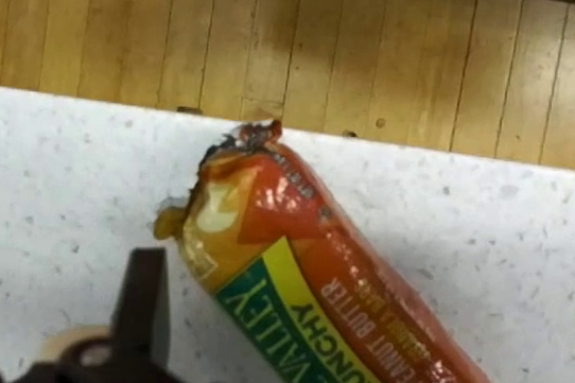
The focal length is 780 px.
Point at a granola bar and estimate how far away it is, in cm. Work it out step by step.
Position in the image: (330, 303)
Opposite edges: (274, 370), (395, 271)
Apparent span = √((395 - 274)² + (370 - 271)²) = 156 px
True span ≈ 4.1 cm
Distance = focal length · true span / apparent span = 780 · 4.1 / 156 = 20.5 cm
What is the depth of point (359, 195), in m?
0.22
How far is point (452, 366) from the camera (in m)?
0.20
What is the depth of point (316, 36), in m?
1.01
